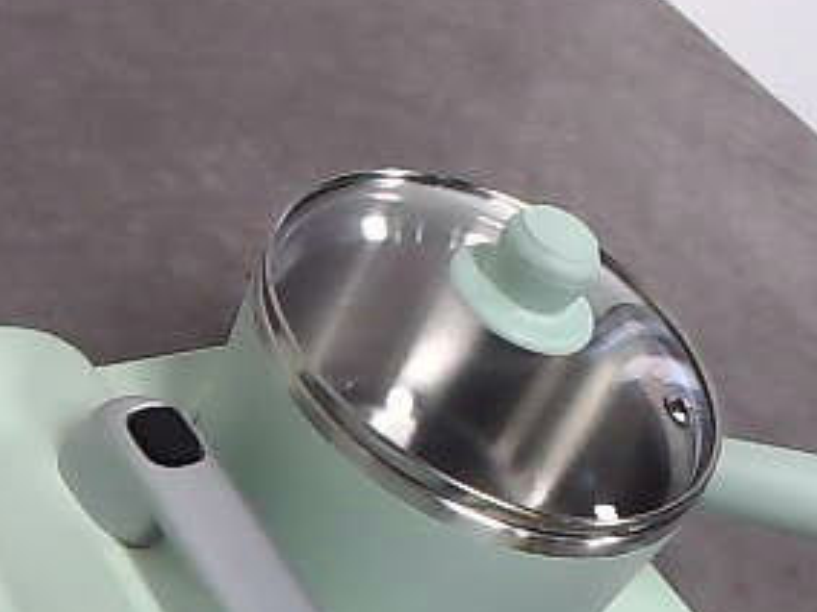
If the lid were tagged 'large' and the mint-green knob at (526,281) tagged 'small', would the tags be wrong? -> No.
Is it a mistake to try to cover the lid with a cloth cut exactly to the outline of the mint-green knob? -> Yes.
